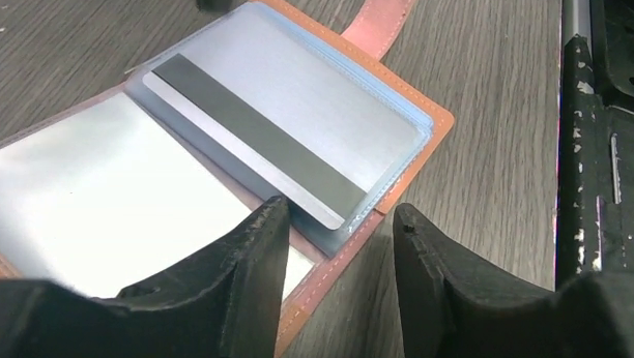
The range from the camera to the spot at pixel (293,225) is 14.8 centimeters.
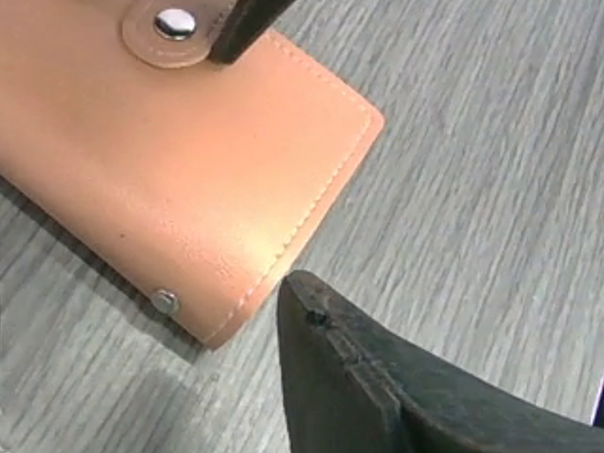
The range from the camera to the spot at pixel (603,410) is 22.8 centimeters.
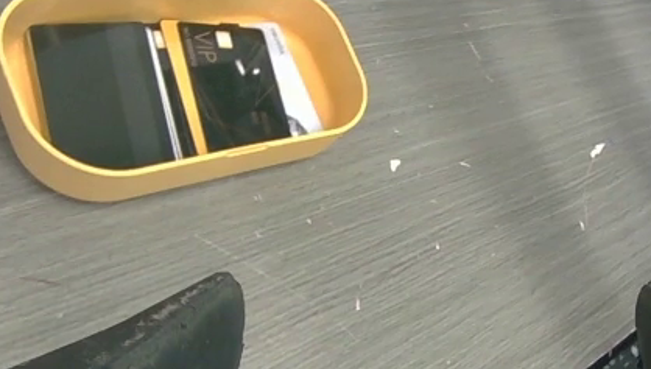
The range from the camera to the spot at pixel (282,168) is 41.5 centimeters.
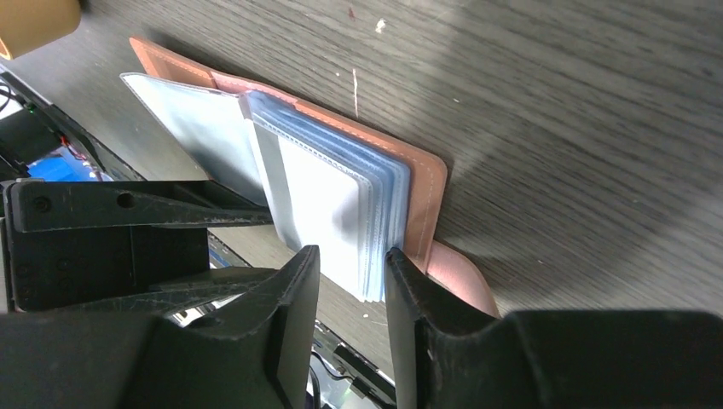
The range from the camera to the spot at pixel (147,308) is 18.5 centimeters.
